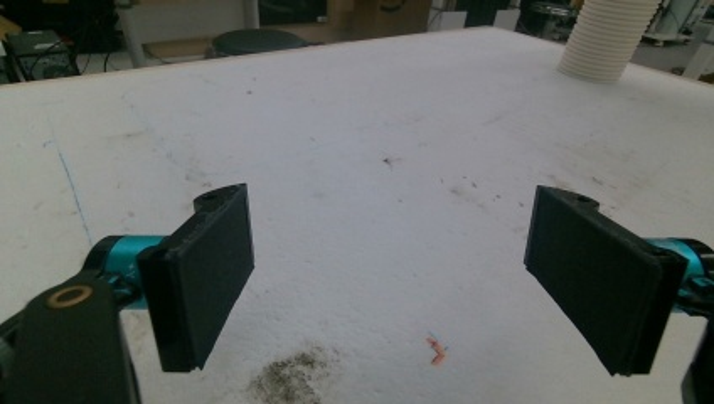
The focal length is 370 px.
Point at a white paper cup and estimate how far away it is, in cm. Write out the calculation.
Position in the image: (613, 21)
Edges: (578, 20), (635, 48)
Apparent size = sqrt((635 - 578)^2 + (48 - 20)^2) = 64 px
Actual size ≈ 7.2 cm
Depth = focal length * actual size / apparent size = 370 * 7.2 / 64 = 41.6 cm
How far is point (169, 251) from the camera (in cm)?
6.8
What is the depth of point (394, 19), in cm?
233.5
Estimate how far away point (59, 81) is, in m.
0.31
